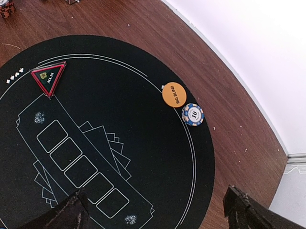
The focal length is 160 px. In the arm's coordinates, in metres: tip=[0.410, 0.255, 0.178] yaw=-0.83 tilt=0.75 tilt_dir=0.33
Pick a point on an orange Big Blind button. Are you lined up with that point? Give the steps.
Orange Big Blind button: at (174, 95)
Where the gripper would land, going straight down: (122, 173)
Gap right in the image: about 0.091 m
Gap up in the image: about 0.136 m
Image right, in the arm's axes = (cos(yaw), sin(yaw)) = (cos(-0.83), sin(-0.83)) = (0.675, -0.738)
Image up, in the arm's axes = (-sin(yaw), cos(yaw)) = (0.738, 0.675)
Move = gap right * image right + gap up * image up = 0.091 * (0.675, -0.738) + 0.136 * (0.738, 0.675) = (0.162, 0.025) m
Goal = tip + move = (0.410, 0.255) + (0.162, 0.025) = (0.572, 0.280) m
Distance to move = sqrt(0.162^2 + 0.025^2) = 0.164 m
Lined up (within 0.02 m)? 0.164 >= 0.02, so no
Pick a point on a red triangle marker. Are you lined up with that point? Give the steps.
Red triangle marker: at (49, 79)
Where the gripper would land, going straight down: (122, 173)
Gap right in the image: about -0.132 m
Gap up in the image: about 0.144 m
Image right, in the arm's axes = (cos(yaw), sin(yaw)) = (cos(-0.83), sin(-0.83)) = (0.675, -0.738)
Image up, in the arm's axes = (-sin(yaw), cos(yaw)) = (0.738, 0.675)
Move = gap right * image right + gap up * image up = -0.132 * (0.675, -0.738) + 0.144 * (0.738, 0.675) = (0.017, 0.195) m
Goal = tip + move = (0.410, 0.255) + (0.017, 0.195) = (0.427, 0.450) m
Distance to move = sqrt(0.017^2 + 0.195^2) = 0.196 m
Lined up (within 0.02 m)? 0.196 >= 0.02, so no
